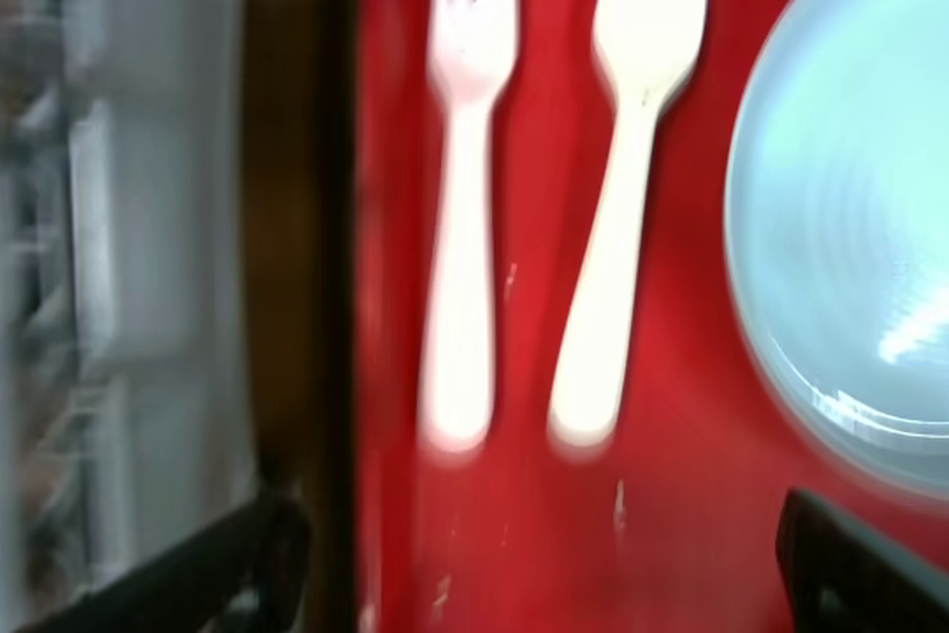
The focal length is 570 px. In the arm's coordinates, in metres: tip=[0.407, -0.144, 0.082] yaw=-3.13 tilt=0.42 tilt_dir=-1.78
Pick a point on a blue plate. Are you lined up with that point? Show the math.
Blue plate: pixel (932, 229)
Going straight down, the gripper lands at: (515, 408)
Gap right in the picture ≈ 0.141 m
Gap up in the picture ≈ 0.059 m
Picture right, in the arm's axes = (cos(yaw), sin(yaw)) = (cos(-3.13), sin(-3.13)) = (-1.000, -0.012)
Picture up, in the arm's axes = (-sin(yaw), cos(yaw)) = (0.012, -1.000)
Move = gap right × picture right + gap up × picture up = 0.141 × (-1.000, -0.012) + 0.059 × (0.012, -1.000) = (-0.140, -0.061) m
Goal = tip + move = (0.407, -0.144) + (-0.140, -0.061) = (0.267, -0.205) m
Distance to move = √((-0.140)² + (-0.061)²) = 0.153 m
Lined up (within 0.02 m)? 0.153 ≥ 0.02, so no
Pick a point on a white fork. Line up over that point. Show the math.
White fork: pixel (459, 264)
Going straight down, the gripper lands at: (515, 408)
Gap right in the picture ≈ -0.017 m
Gap up in the picture ≈ 0.045 m
Picture right, in the arm's axes = (cos(yaw), sin(yaw)) = (cos(-3.13), sin(-3.13)) = (-1.000, -0.012)
Picture up, in the arm's axes = (-sin(yaw), cos(yaw)) = (0.012, -1.000)
Move = gap right × picture right + gap up × picture up = -0.017 × (-1.000, -0.012) + 0.045 × (0.012, -1.000) = (0.018, -0.045) m
Goal = tip + move = (0.407, -0.144) + (0.018, -0.045) = (0.425, -0.189) m
Distance to move = √(0.018² + (-0.045)²) = 0.048 m
Lined up already (within 0.02 m)? 0.048 ≥ 0.02, so no
